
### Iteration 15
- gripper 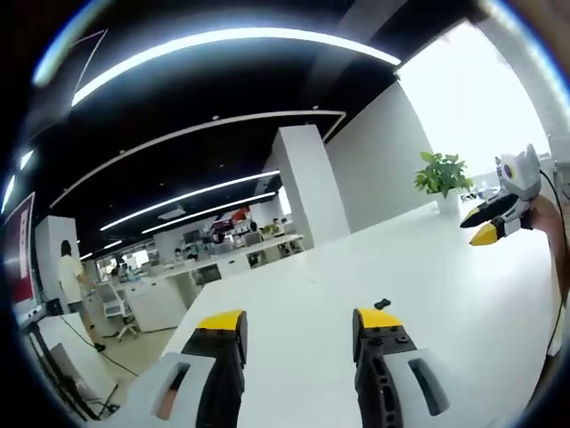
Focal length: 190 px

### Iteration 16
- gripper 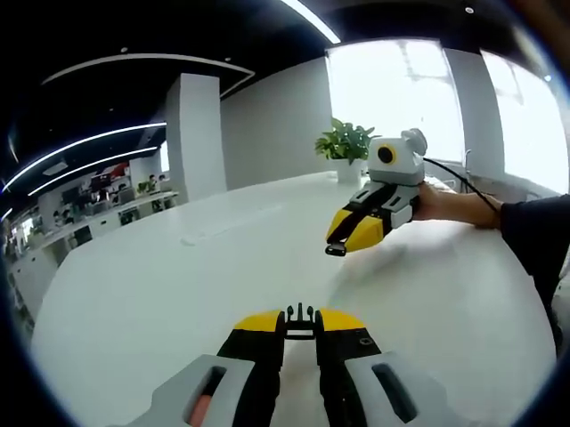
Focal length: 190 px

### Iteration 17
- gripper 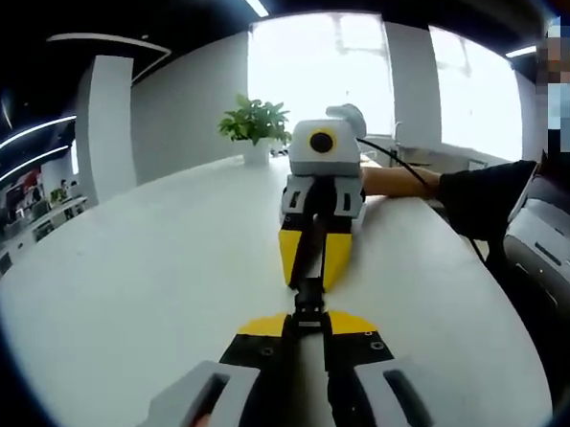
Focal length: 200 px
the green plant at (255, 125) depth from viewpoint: 0.89m
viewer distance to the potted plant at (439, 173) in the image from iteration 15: 0.77m
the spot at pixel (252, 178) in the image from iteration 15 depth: 4.82m
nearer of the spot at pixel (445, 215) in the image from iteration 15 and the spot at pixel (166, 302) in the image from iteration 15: The spot at pixel (445, 215) in the image from iteration 15
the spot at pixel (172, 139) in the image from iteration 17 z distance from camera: 2.59m
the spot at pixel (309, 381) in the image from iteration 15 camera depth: 0.17m
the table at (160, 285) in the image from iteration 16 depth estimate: 0.21m
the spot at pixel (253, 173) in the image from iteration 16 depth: 3.27m
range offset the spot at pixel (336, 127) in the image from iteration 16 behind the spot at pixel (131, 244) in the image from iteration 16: 0.58m
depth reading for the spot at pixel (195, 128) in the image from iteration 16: 2.34m
